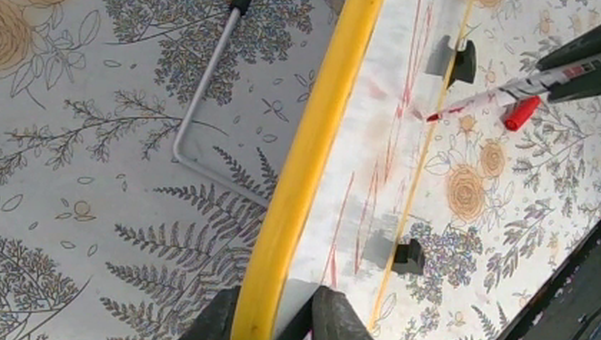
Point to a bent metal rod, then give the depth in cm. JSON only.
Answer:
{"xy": [219, 50], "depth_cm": 35.6}

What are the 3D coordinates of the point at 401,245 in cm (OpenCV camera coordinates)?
(6.2, 4.6, 37.6)

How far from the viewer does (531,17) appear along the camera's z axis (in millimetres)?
525

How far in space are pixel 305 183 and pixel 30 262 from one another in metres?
0.227

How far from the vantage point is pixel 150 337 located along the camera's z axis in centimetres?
31.2

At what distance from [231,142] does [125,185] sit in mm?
67

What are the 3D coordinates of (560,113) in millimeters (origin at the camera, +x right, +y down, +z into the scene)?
(221, -47, 533)

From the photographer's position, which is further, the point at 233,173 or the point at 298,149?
the point at 233,173

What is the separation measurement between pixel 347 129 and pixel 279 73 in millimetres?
268

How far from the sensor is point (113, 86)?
12.60 inches

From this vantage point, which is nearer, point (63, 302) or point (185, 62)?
point (63, 302)

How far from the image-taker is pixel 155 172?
32.6 cm

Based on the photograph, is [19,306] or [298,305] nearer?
[298,305]

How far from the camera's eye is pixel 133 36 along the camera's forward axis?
330mm

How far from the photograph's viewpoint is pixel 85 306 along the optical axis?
0.296 metres

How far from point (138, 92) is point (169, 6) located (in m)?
0.053

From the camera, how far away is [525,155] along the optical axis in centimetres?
50.1

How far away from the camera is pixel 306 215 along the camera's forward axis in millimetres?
103
